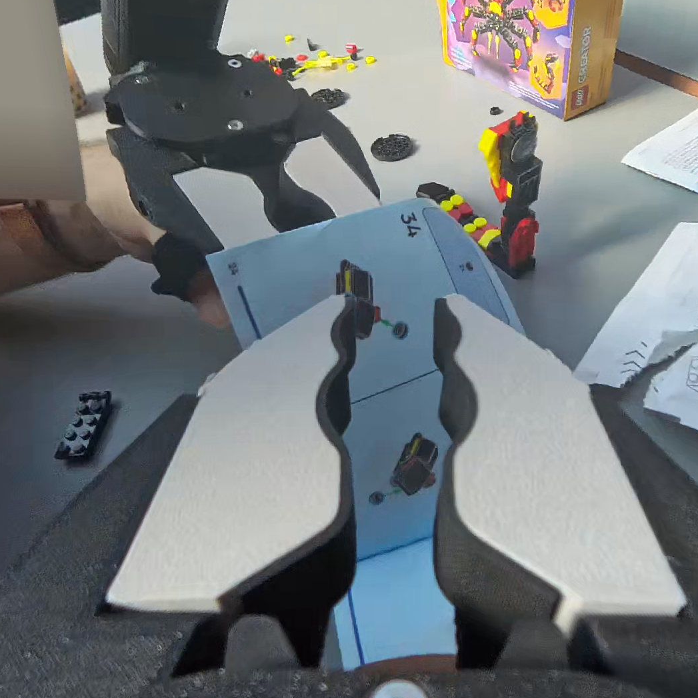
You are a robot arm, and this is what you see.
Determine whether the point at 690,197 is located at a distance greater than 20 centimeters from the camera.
Yep
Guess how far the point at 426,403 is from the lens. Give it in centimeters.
18.0 centimeters
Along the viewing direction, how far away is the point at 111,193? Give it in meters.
0.256 meters
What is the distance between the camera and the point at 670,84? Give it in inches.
15.4 inches
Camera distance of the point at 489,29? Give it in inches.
16.0 inches
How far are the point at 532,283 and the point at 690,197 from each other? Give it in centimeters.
12.0 centimeters
